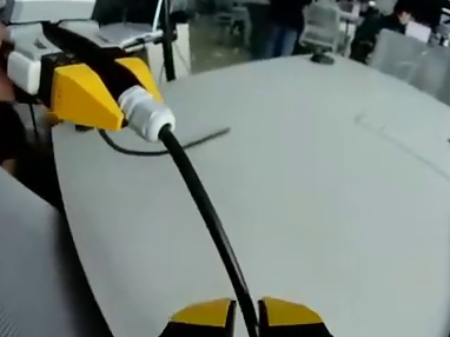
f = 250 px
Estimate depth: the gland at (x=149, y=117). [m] Approx. 0.104 m
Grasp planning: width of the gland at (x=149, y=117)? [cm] Approx. 1.8 cm
